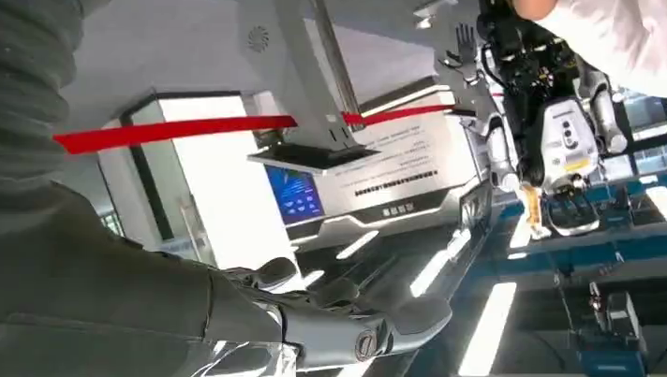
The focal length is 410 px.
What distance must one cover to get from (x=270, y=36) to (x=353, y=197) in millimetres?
7539

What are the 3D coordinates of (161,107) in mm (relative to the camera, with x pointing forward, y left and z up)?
(3281, 1385, 657)

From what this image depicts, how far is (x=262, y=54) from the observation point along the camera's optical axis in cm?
147.4

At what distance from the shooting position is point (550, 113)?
185.3 cm

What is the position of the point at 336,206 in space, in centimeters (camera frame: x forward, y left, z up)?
(913.4, -7.6, -40.1)

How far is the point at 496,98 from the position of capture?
6.685 feet

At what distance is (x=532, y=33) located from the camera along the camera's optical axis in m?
1.934

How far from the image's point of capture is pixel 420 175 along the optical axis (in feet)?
26.865

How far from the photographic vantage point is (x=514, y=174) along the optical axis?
192.6 centimetres

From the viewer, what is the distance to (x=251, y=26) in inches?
57.87

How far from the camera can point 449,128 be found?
306.28 inches

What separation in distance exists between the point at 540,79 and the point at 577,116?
0.251m

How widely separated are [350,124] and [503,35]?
84.4cm

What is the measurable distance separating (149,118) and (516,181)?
2.849m

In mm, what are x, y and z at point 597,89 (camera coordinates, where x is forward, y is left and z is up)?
(1979, -1315, 495)

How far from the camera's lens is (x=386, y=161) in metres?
8.402

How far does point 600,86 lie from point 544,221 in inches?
28.58
